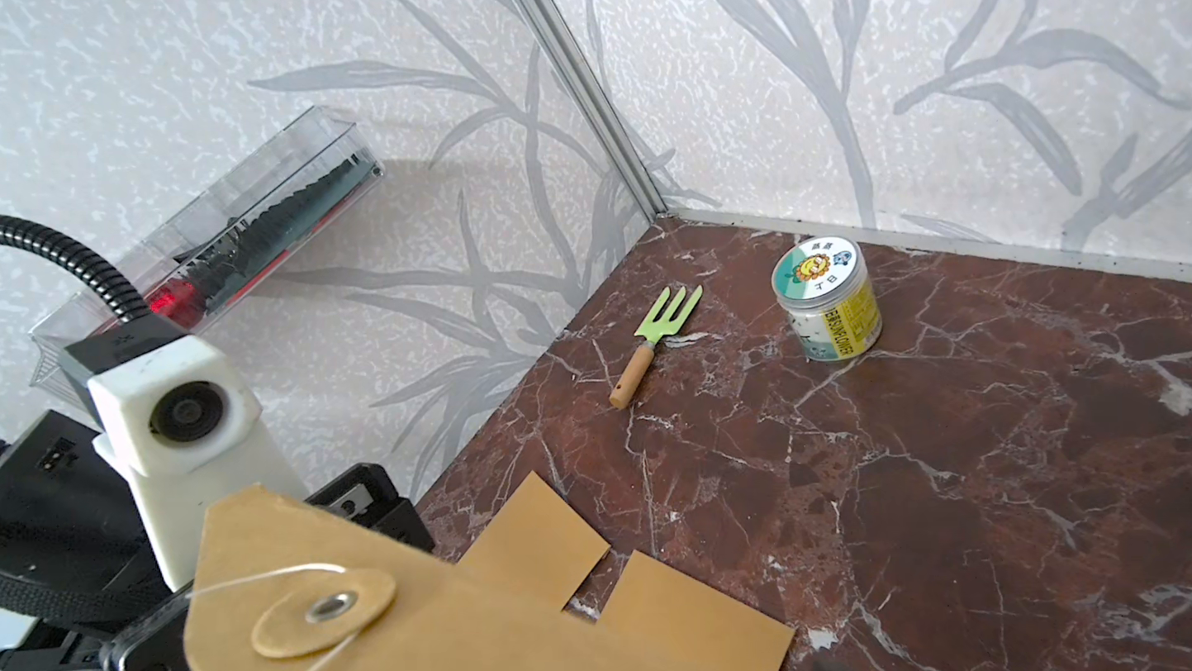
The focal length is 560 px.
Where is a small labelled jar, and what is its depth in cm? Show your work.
Pixel: (819, 274)
Edges: (807, 239), (847, 358)
Size in pixels = sqrt((847 - 807)^2 + (358 - 239)^2) = 126 px
True size: about 11.4 cm
Distance = focal length * true size / size in pixels = 560 * 11.4 / 126 = 50.7 cm
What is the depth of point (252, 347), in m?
0.668
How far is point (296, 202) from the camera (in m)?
0.584
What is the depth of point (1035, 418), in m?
0.428
